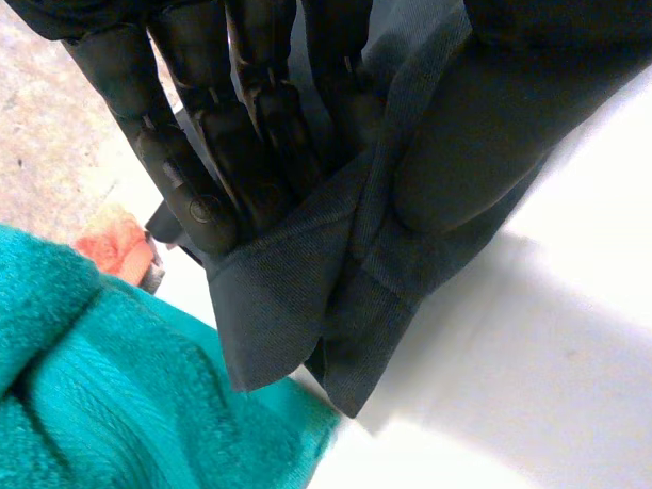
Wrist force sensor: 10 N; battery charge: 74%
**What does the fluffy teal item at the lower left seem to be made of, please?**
Soft, towel-like fabric

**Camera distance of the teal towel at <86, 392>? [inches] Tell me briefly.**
The teal towel at <86, 392> sits about 6.8 inches away.

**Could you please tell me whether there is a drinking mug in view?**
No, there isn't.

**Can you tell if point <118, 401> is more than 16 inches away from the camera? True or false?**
false

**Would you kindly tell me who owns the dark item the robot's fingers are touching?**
I'm sorry, but I can't tell who owns it from the photo.

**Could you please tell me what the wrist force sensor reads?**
10 N

